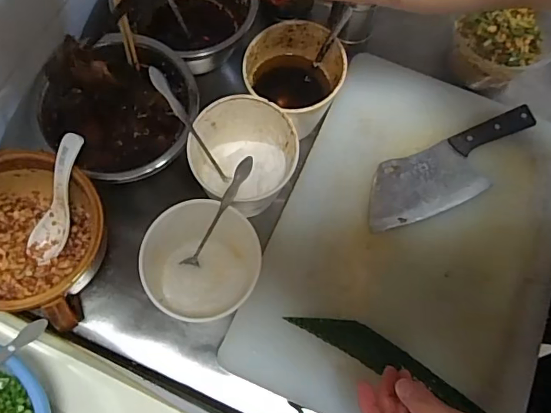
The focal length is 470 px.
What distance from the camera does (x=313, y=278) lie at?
50.0 cm

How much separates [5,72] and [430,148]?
473mm

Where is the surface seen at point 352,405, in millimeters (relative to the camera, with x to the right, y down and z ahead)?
(76, 198, 460)

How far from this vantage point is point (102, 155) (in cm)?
51.4

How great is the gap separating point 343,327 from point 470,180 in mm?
241

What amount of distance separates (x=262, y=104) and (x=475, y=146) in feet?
0.87

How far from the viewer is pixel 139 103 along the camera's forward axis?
53.3 cm

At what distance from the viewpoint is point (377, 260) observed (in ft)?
1.71

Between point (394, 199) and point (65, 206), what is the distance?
1.184 ft

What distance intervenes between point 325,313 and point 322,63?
0.949 feet

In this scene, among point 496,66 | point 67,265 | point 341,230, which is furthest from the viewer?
point 496,66

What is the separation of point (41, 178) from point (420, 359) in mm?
435

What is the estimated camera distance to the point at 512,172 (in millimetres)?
564

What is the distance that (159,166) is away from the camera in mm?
493

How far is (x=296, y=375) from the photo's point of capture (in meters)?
0.47

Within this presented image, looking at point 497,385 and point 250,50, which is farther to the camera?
point 250,50

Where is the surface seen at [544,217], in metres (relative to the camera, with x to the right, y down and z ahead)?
(0.316, 0.014, 0.551)

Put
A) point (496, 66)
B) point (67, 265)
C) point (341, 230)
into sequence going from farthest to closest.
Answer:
point (496, 66)
point (341, 230)
point (67, 265)

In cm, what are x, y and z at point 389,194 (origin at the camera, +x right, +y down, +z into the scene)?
(13.4, -1.4, 54.9)

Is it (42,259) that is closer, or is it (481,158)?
(42,259)

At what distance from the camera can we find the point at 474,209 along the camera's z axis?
0.55 meters

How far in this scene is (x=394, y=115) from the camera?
59.1cm

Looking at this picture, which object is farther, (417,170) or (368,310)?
(417,170)
